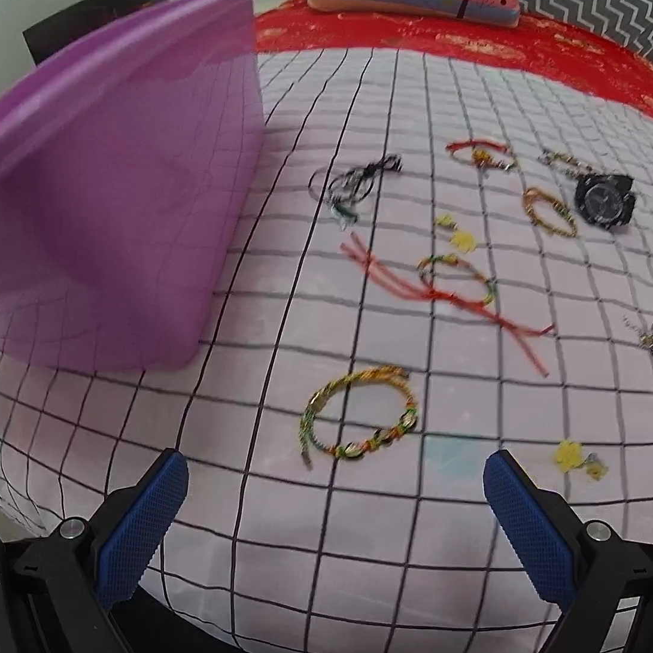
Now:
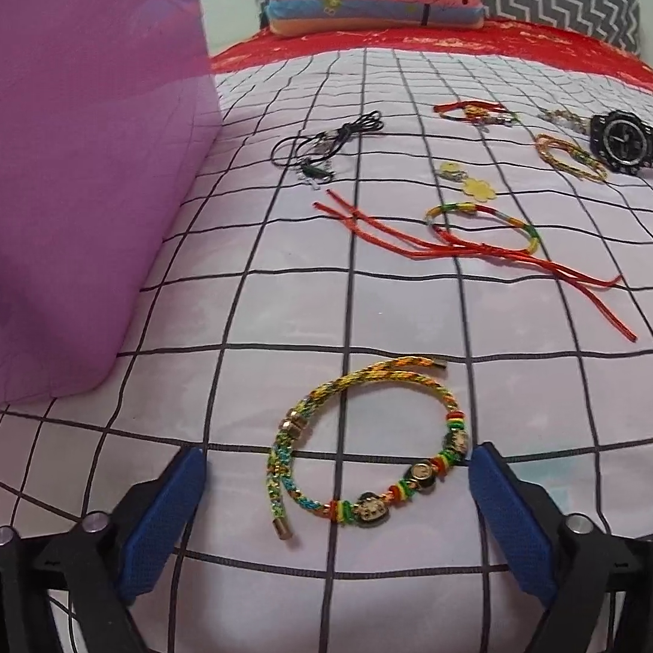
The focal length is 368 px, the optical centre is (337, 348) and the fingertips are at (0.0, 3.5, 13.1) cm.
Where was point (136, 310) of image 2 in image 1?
[210, 310]
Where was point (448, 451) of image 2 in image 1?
[403, 424]
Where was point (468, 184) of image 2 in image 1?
[456, 236]
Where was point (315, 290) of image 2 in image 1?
[337, 316]
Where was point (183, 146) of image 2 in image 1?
[235, 160]
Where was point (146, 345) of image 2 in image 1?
[220, 338]
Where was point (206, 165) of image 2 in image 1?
[255, 179]
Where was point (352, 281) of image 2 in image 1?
[361, 312]
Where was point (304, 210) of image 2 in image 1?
[333, 247]
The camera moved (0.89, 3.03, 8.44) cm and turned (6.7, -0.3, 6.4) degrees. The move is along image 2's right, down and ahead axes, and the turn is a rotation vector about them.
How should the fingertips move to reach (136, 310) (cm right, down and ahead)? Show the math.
In image 1: (210, 310)
Lens distortion: too large to triangulate
Estimated depth ~ 15.8 cm
Right of the camera ~ -9.8 cm
Down from the camera ~ -1.8 cm
Offset = (right, down, depth) - fingertips = (-9.8, -1.8, 15.8) - (0.0, 3.5, 13.1) = (-9.8, -5.3, 2.7) cm
Between the fingers? no
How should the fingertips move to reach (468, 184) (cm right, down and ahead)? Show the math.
In image 1: (456, 236)
Lens distortion: too large to triangulate
Estimated depth ~ 19.1 cm
Right of the camera ~ 7.7 cm
Down from the camera ~ -9.6 cm
Offset = (right, down, depth) - fingertips = (7.7, -9.6, 19.1) - (0.0, 3.5, 13.1) = (7.7, -13.1, 6.0) cm
Between the fingers? no
